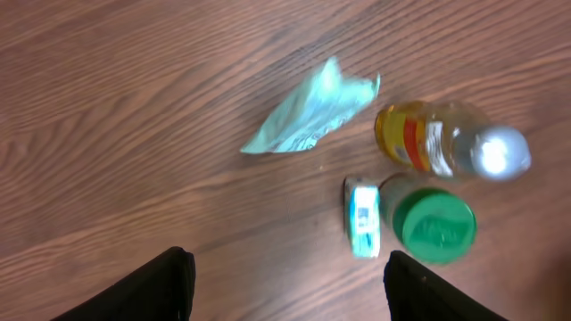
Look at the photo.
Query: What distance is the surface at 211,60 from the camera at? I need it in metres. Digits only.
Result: 0.310
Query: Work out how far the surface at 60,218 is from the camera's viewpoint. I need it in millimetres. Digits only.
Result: 341
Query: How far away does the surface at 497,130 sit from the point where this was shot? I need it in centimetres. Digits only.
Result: 15.9
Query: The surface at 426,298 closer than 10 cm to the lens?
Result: Yes
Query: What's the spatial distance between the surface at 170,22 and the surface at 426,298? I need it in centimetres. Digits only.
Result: 33.3
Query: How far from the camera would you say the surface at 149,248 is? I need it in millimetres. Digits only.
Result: 346
